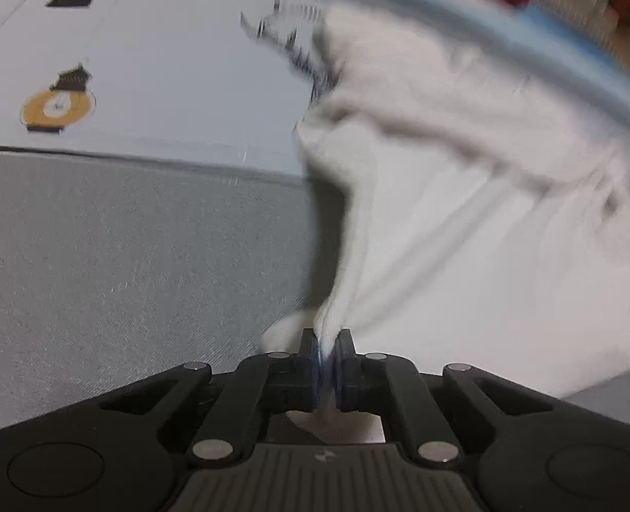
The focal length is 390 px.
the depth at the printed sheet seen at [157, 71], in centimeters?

~27.6 cm

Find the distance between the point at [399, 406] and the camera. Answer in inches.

~3.0 in

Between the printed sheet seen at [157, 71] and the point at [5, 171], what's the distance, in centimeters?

~14.9 cm

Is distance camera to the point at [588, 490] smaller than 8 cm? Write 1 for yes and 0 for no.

1

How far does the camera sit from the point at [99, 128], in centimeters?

~23.6 cm

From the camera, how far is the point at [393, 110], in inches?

~10.9 in

